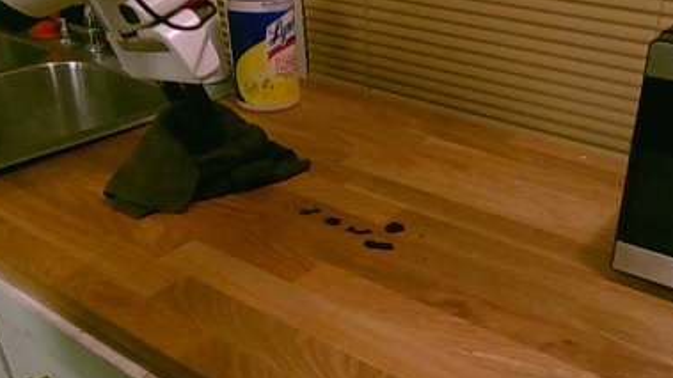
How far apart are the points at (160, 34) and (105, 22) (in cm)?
8.5
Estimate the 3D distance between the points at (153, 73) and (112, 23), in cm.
8.4
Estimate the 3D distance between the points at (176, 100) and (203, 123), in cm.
5.7
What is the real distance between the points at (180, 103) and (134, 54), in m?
0.079
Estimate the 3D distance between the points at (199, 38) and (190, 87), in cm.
8.0
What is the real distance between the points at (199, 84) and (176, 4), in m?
0.108
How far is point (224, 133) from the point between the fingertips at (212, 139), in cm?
3.0
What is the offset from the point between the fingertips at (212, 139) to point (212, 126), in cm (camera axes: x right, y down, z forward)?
1.0, -1.0, -3.8
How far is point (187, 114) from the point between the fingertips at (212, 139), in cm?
4.3
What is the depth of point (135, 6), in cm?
74.5
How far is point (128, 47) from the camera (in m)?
0.864
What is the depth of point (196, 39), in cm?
77.1
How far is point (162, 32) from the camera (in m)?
0.751
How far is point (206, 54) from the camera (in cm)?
78.0
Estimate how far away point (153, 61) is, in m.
0.831
